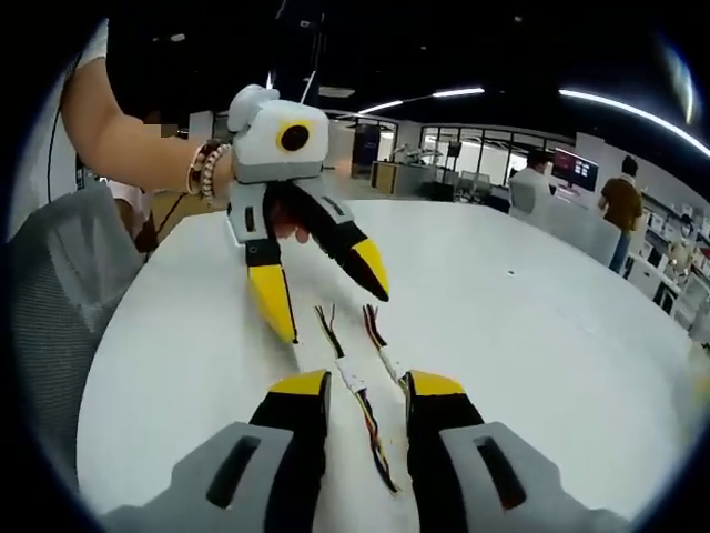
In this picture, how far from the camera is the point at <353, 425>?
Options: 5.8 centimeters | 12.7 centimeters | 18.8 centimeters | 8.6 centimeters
12.7 centimeters
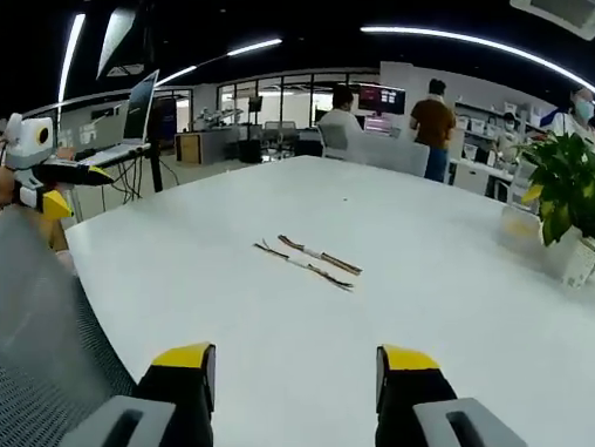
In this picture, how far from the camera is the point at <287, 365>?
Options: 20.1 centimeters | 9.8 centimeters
20.1 centimeters
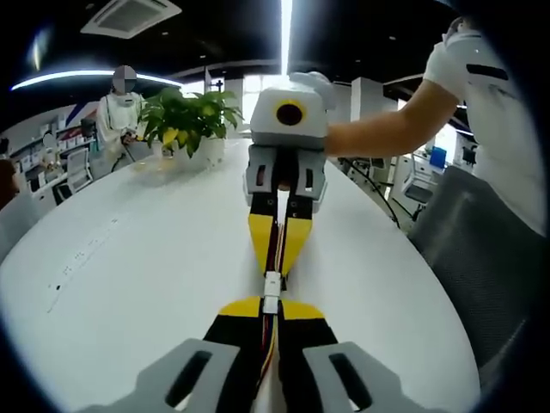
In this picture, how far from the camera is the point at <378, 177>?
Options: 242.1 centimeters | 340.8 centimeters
340.8 centimeters
